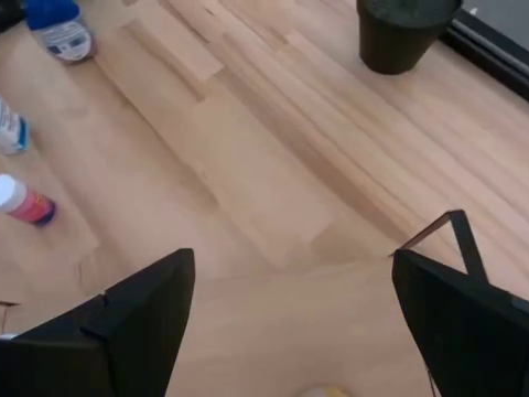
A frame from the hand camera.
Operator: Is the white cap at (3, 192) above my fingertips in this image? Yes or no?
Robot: Yes
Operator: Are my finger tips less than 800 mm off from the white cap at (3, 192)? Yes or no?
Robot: Yes
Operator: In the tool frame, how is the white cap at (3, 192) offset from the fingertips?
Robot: Left 287 mm, down 67 mm and forward 259 mm
